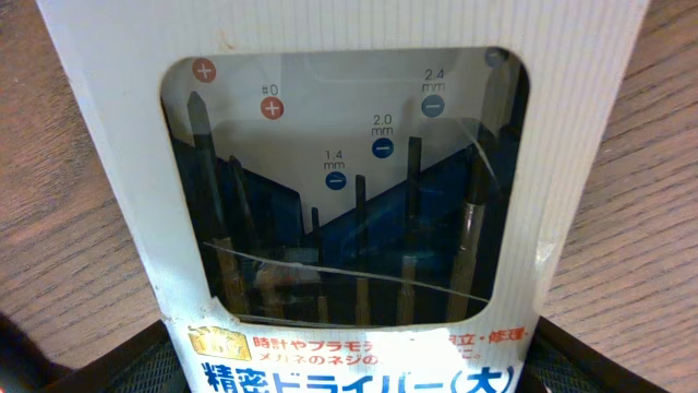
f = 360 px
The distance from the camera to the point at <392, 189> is 6.1 centimetres.
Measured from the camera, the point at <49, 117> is 7.0 centimetres away.
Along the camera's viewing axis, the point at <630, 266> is 8.8 centimetres out.
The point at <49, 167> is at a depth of 7.5 centimetres.
